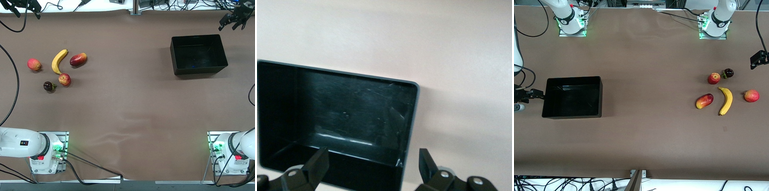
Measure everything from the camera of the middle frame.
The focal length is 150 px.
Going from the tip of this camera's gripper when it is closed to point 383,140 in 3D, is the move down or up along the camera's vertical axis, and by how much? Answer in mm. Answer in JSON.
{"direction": "down", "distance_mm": 52}

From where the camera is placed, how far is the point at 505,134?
341mm

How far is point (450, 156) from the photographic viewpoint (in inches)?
14.51

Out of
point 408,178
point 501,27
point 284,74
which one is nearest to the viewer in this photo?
point 501,27

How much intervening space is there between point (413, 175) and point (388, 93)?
0.219 metres

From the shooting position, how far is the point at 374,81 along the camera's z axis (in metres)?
0.368

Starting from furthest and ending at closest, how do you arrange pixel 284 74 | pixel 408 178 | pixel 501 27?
pixel 408 178 → pixel 284 74 → pixel 501 27

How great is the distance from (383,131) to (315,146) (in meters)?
0.199

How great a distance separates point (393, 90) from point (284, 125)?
0.293 metres

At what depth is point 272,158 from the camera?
36.4 centimetres

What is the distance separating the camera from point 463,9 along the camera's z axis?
0.317 meters

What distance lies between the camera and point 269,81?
33.7cm

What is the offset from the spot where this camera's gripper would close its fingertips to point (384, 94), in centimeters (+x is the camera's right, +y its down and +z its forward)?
(0.8, -6.4, 20.6)

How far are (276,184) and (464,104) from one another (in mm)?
352

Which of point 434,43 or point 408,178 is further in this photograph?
point 408,178

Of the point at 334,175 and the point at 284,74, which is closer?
the point at 334,175

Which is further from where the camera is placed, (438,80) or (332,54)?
(332,54)

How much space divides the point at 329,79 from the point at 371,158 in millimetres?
230

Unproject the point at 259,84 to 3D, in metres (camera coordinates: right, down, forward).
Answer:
(-0.262, -0.023, 0.318)

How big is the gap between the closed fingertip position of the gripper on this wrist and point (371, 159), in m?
0.261

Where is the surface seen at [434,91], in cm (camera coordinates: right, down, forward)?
(11.1, -1.0, 35.2)

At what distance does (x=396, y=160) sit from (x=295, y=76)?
337mm

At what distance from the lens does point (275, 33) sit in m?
0.393

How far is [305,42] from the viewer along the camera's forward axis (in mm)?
384

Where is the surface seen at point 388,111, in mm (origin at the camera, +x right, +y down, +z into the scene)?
(7, 37, 375)

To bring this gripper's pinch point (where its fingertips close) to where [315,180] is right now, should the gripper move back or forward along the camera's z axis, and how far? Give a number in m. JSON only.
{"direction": "back", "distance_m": 0.042}

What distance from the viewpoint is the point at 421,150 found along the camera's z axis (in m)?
0.140
